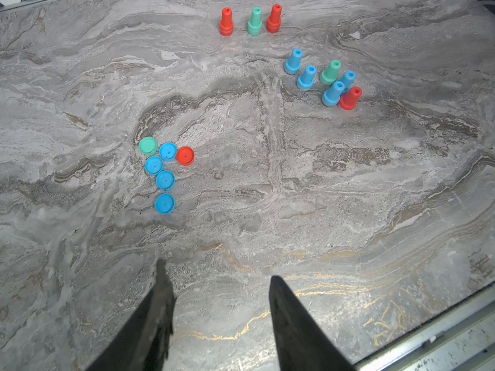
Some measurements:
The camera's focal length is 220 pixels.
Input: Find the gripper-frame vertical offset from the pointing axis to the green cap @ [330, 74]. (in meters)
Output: up 0.053 meters
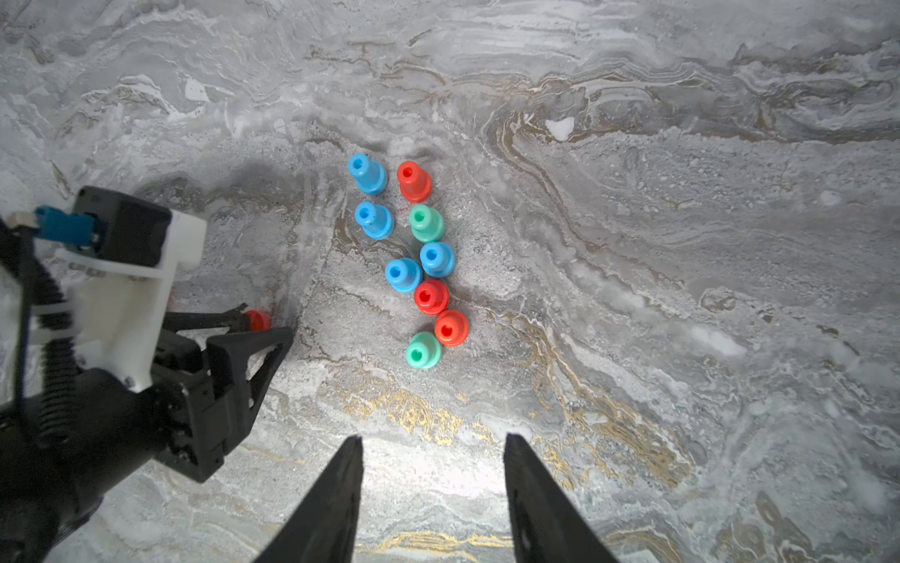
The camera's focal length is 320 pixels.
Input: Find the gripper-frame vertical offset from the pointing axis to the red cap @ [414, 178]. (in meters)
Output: up 0.043 meters
